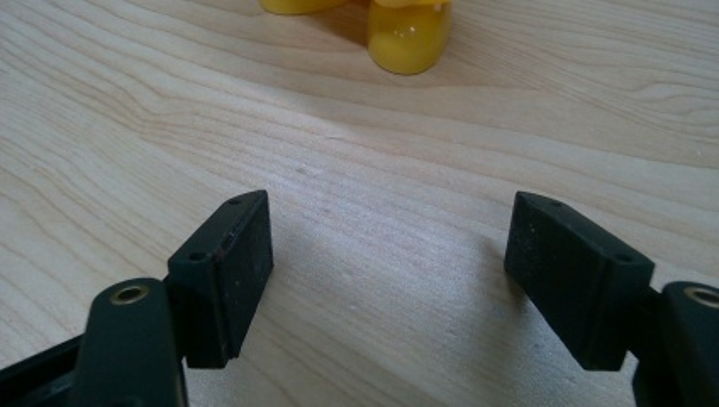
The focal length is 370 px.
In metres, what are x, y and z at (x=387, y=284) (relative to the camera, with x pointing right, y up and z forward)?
(0.008, -0.022, 0.102)

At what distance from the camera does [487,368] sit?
0.09m

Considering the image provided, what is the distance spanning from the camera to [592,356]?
67 millimetres

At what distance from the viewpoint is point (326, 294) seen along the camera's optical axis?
0.10m

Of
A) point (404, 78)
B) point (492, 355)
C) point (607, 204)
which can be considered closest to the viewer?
point (492, 355)

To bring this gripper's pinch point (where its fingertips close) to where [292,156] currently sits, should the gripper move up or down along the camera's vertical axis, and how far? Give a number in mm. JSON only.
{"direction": "up", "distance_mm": 22}

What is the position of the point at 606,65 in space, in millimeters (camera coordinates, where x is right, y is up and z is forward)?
(97, 54, 144)

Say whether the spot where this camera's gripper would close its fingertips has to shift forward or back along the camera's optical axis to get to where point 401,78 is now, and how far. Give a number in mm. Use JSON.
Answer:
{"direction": "forward", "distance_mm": 28}

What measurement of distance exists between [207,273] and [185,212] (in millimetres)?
59

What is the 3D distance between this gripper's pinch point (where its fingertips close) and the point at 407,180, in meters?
0.02

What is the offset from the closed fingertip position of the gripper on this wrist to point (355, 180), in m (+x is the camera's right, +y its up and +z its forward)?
(-0.010, 0.014, 0.006)

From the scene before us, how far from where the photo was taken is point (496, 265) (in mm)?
105

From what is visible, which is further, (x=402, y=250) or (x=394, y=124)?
(x=394, y=124)

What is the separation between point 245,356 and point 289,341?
0.038 ft

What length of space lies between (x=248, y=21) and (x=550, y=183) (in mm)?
136

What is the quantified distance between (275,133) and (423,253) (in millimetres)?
65

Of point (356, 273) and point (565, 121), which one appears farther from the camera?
point (565, 121)

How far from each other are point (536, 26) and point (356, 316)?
142mm

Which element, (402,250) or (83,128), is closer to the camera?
(402,250)

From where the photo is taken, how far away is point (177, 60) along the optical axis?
5.73 inches

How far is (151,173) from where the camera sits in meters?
0.12

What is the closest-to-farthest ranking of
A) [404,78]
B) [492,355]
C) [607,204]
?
[492,355]
[607,204]
[404,78]

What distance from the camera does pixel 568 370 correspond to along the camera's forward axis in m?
0.09

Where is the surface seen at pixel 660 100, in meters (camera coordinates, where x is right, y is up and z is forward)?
(0.111, 0.038, 0.135)

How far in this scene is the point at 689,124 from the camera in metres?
0.13

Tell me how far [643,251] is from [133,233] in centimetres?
15.1

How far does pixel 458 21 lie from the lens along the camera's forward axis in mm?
157
